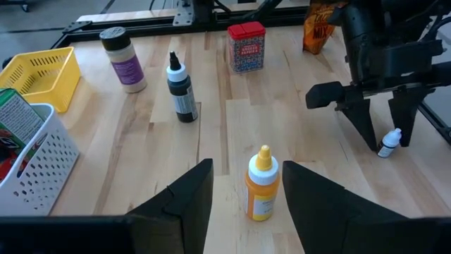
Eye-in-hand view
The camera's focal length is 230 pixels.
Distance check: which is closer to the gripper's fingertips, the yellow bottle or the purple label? the yellow bottle
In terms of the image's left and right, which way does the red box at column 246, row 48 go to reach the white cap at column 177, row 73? left
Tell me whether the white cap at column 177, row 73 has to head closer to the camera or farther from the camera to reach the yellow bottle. closer
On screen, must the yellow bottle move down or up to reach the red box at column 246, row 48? up
